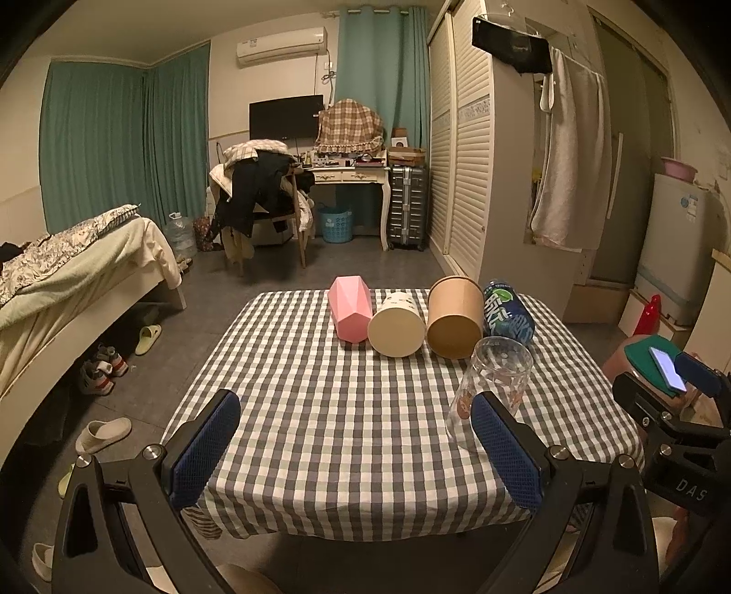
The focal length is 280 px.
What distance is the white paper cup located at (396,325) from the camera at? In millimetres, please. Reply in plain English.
The camera is 343 mm from the white paper cup located at (396,325).
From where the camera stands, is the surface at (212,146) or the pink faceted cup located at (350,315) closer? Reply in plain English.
It's the pink faceted cup located at (350,315).
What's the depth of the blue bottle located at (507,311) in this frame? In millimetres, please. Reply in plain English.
337 mm or so.
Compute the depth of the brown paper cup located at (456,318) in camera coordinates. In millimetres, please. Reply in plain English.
About 319 mm from the camera.
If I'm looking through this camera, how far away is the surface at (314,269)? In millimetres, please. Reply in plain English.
Depth: 1957 mm.
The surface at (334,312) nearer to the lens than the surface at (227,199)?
yes
